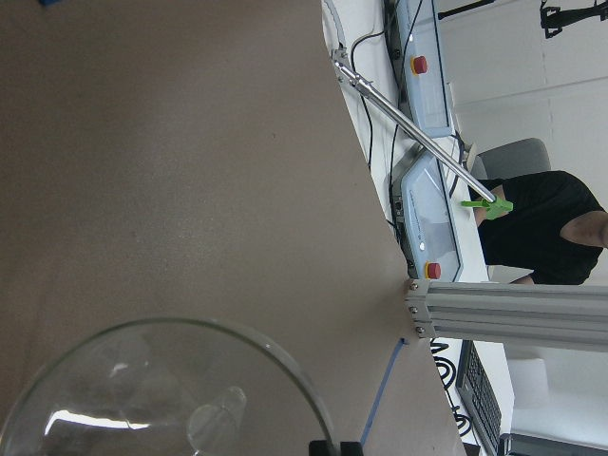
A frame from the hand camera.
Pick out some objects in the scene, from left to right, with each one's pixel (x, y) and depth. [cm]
1. blue tape strip: [402, 342], 48.3 cm
2. red emergency stop button: [419, 65], 74.8 cm
3. red emergency stop button: [432, 271], 76.4 cm
4. black keyboard: [476, 392], 106.8 cm

